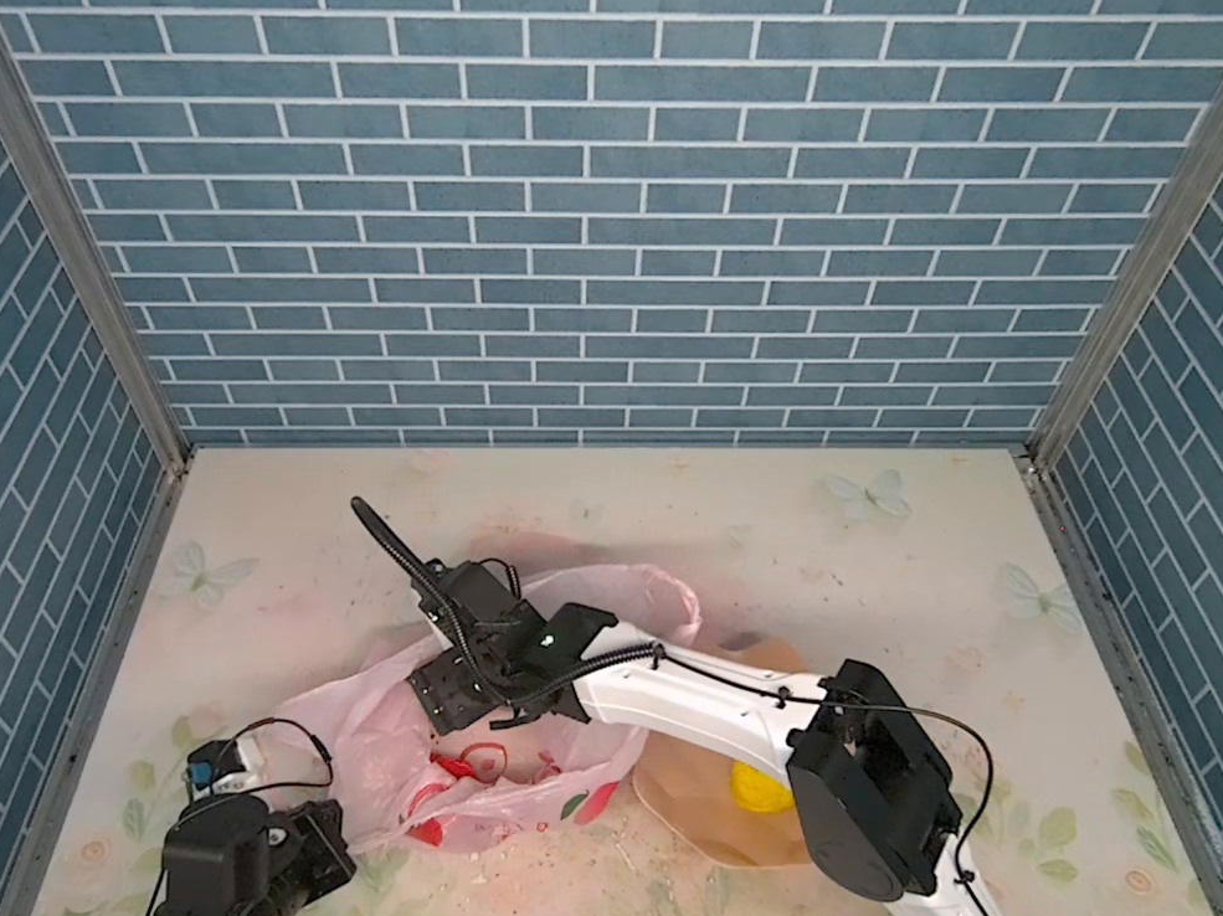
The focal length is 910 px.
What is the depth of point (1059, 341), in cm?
114.2
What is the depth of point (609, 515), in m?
1.163
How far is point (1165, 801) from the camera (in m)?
0.933
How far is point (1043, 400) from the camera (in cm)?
122.2
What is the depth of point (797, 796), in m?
0.541
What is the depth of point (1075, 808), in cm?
92.1
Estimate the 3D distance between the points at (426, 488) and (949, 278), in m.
0.692
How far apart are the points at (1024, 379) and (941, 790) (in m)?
0.782
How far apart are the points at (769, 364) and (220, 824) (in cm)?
84.7
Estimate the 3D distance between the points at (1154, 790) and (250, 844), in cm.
88.0
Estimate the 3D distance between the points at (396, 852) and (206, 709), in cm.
27.4
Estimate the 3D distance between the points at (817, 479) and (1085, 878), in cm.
55.2
